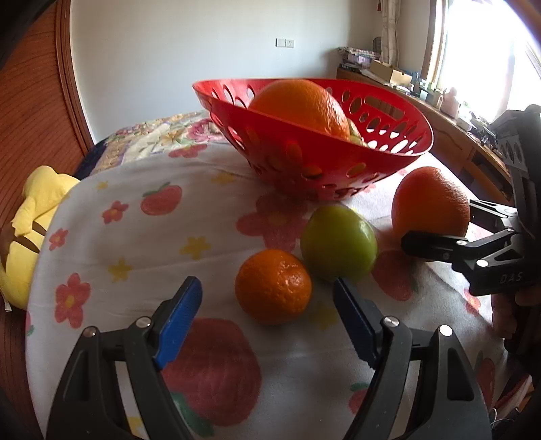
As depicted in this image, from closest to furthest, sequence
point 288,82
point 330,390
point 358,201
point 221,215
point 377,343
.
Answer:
1. point 377,343
2. point 330,390
3. point 288,82
4. point 221,215
5. point 358,201

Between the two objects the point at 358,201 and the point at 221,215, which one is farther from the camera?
the point at 358,201

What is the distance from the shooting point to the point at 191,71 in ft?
4.386

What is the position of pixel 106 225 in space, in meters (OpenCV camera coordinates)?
(-0.168, 0.002, 0.168)

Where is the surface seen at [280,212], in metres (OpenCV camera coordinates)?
(0.011, -0.011, 0.189)

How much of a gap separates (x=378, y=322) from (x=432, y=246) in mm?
77

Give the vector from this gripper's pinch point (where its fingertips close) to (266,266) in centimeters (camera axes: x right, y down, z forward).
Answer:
(-0.1, -1.2, -2.1)

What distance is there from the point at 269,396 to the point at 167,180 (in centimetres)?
22.8

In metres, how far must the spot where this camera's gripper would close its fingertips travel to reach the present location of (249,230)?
0.054

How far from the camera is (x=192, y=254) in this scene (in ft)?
0.509

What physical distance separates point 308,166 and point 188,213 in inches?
4.64

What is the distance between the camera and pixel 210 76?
1430mm

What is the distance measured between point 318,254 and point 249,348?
7.3 cm

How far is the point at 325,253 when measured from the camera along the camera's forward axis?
121 mm

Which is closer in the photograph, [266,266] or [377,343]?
[377,343]

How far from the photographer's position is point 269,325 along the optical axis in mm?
110

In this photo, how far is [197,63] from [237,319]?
1937mm

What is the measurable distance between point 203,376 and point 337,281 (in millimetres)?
99

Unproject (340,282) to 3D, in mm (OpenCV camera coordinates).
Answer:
(39, 32, 105)

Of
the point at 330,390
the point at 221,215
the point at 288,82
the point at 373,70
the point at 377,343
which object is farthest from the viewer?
the point at 373,70

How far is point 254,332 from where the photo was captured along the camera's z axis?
0.389ft

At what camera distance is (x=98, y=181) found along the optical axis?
0.217 metres

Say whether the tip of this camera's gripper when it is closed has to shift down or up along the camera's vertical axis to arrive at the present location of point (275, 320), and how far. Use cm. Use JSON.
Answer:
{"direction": "down", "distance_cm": 1.8}

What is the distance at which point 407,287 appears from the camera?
13.9 cm

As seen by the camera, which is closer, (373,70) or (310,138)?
(310,138)

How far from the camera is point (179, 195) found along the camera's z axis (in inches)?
7.84

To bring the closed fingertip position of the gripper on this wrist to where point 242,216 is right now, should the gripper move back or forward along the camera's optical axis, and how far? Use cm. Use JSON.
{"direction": "forward", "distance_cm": 5.3}
